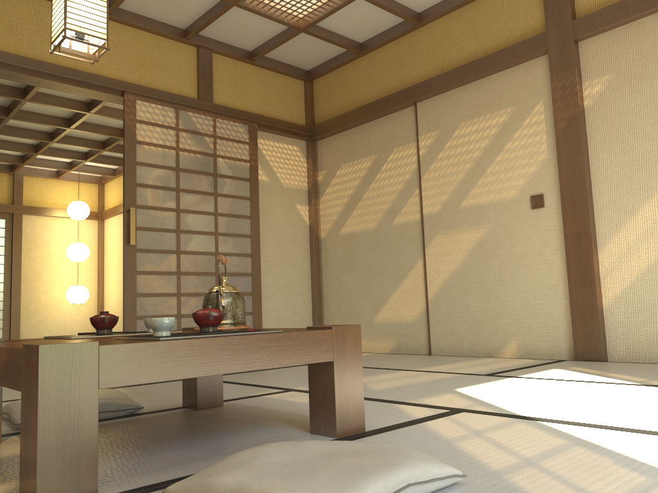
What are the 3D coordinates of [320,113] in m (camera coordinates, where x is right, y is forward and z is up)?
(-0.09, 6.07, 1.42)

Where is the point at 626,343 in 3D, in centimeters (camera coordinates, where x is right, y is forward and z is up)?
(193, 370, -63)

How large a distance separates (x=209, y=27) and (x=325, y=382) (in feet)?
13.9

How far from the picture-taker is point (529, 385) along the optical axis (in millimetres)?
2777

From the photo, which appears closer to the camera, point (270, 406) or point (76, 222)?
point (270, 406)

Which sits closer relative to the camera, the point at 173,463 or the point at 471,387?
the point at 173,463

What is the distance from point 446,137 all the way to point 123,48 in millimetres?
2841

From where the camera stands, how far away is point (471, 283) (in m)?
4.59

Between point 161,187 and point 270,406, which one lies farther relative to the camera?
point 161,187

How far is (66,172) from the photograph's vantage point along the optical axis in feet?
31.6

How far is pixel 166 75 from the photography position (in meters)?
5.07

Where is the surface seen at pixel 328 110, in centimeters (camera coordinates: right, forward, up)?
(0, 598, 143)

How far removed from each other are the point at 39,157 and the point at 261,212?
543 cm

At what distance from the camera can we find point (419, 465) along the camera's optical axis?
119cm

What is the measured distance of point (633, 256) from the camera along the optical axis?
12.1 ft

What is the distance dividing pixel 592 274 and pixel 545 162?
90cm

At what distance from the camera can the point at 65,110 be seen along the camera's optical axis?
23.5 feet

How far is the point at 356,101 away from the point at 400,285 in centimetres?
190

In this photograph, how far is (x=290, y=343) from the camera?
5.59 ft

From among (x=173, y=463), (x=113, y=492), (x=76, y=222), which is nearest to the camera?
(x=113, y=492)

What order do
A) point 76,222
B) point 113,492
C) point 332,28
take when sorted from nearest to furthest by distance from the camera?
1. point 113,492
2. point 332,28
3. point 76,222

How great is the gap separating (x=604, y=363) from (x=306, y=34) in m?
3.79

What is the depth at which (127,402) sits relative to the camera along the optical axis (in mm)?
2401
